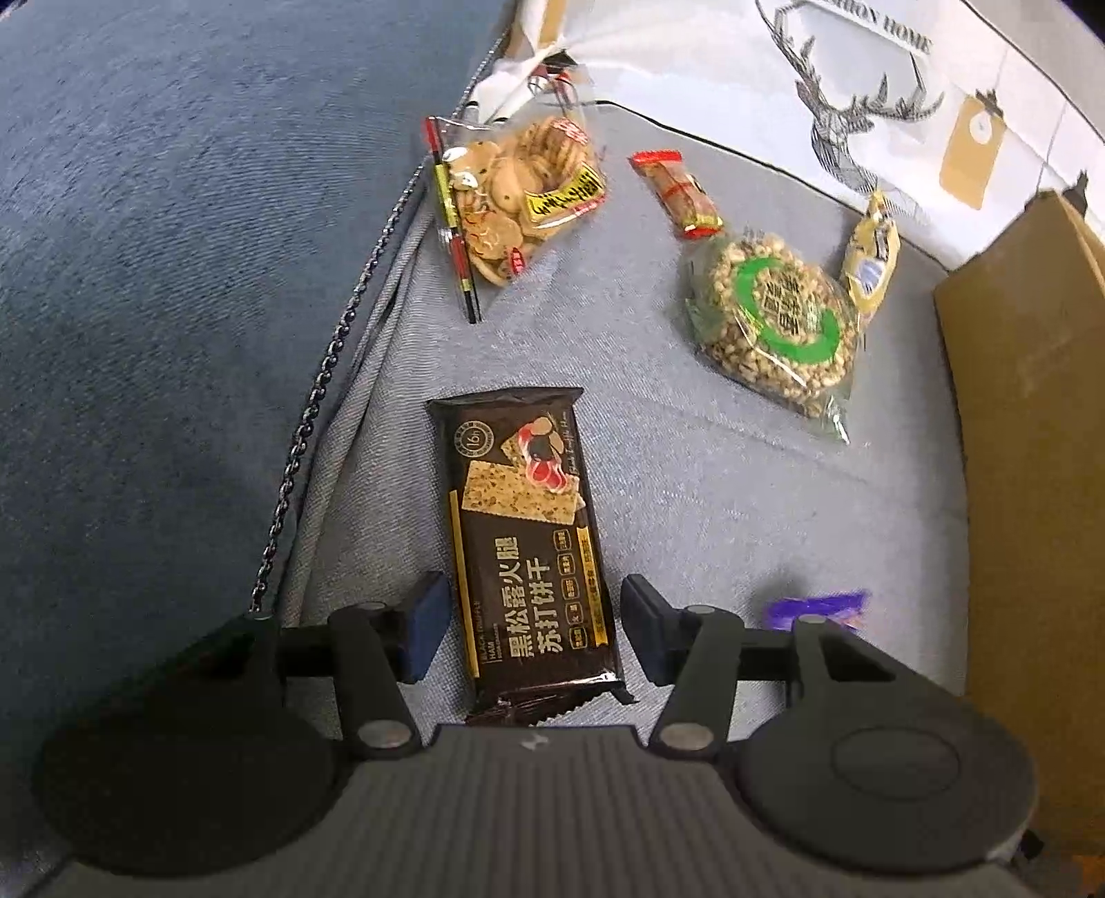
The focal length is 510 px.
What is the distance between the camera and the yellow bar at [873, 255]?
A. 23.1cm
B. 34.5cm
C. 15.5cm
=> A
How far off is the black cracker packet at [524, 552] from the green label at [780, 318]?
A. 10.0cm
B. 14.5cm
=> B
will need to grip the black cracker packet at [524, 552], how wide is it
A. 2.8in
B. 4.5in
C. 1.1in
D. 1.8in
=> D
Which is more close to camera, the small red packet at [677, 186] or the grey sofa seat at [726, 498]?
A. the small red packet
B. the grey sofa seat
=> B
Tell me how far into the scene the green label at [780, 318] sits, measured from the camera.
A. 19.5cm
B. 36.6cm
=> A
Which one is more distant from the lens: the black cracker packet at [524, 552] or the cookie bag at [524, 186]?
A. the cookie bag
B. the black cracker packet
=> A
